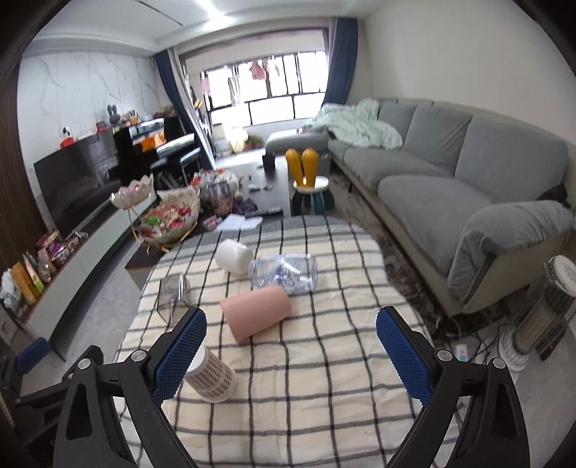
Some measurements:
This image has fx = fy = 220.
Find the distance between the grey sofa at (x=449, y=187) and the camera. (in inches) 36 in
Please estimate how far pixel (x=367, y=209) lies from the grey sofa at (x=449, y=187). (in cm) 77 cm
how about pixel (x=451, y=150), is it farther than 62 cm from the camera Yep
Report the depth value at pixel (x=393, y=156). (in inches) 55 in
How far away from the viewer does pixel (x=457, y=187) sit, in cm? 93 cm
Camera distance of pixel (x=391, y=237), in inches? 53 in
